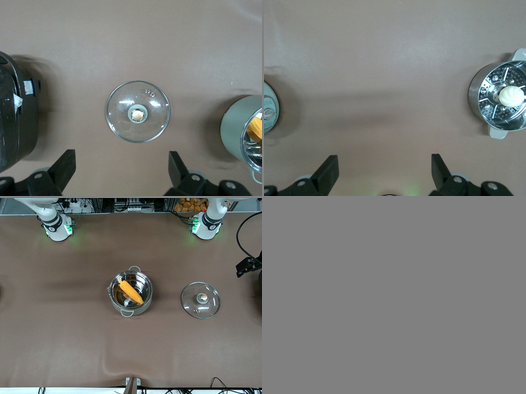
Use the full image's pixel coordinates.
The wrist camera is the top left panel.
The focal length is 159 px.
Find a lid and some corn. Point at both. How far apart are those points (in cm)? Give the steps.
Lid: pixel (122, 122), depth ≈ 61.1 cm
Corn: pixel (255, 129), depth ≈ 52.3 cm
Offset in the image plane ≈ 44.8 cm
Depth offset = 61.1 - 52.3 = 8.8 cm
Total distance = √(offset in the image plane² + depth offset²) = √(44.8² + 8.8²) = 45.7 cm
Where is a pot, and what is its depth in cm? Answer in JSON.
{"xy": [236, 131], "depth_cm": 49.5}
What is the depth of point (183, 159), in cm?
62.4
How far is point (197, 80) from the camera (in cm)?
58.2
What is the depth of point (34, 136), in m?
0.567
